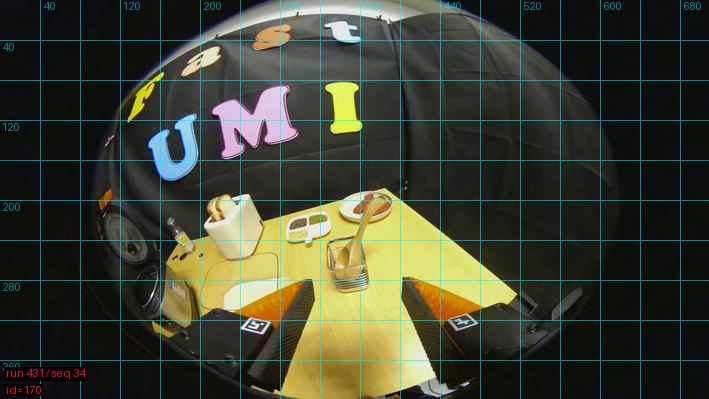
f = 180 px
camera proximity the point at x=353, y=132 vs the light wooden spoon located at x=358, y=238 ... The light wooden spoon located at x=358, y=238
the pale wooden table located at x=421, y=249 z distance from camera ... 0.44 m
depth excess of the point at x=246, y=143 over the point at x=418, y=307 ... 0.52 m
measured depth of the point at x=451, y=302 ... 0.08 m
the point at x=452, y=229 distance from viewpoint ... 0.90 m
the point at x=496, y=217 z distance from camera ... 0.65 m
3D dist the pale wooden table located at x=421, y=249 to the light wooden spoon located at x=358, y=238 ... 0.20 m
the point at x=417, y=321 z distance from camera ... 0.09 m
